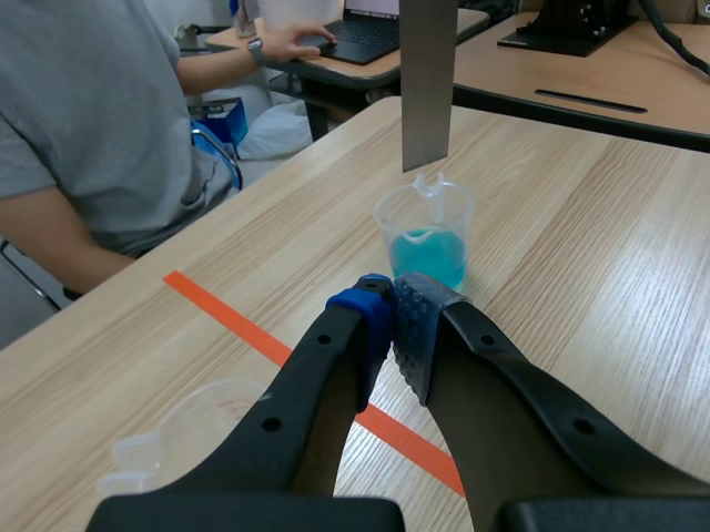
Is the spot at x=499, y=65 further away from the camera than the laptop at x=372, y=33? (Y/N) N
Based on this photo, what's the distance between the spot at x=489, y=194 and the laptop at x=372, y=33? A rough figure will do. Roughly 29 in
Is the spot at x=462, y=70 or is the spot at x=347, y=42 the farther one from the camera? The spot at x=347, y=42
How far off is the spot at x=328, y=242 from whoever took this picture? A rough figure will do. Roughly 21 in
Give the depth of the spot at x=535, y=70 relative to the camera. A rough figure will do. Roughly 32 in
Please identify which of the spot at x=489, y=194 and the spot at x=195, y=32 is nearest the camera. The spot at x=489, y=194
